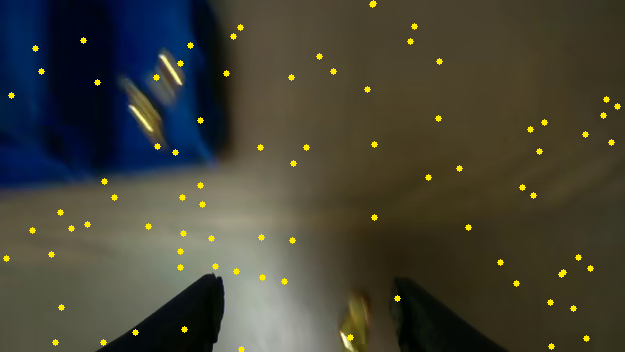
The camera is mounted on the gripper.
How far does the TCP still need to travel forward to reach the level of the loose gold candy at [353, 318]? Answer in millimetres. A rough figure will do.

About 93 mm

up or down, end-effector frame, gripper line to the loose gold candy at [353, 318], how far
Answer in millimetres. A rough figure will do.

Down by 137 mm

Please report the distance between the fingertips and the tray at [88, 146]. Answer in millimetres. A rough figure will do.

About 212 mm

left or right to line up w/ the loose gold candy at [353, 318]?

Right

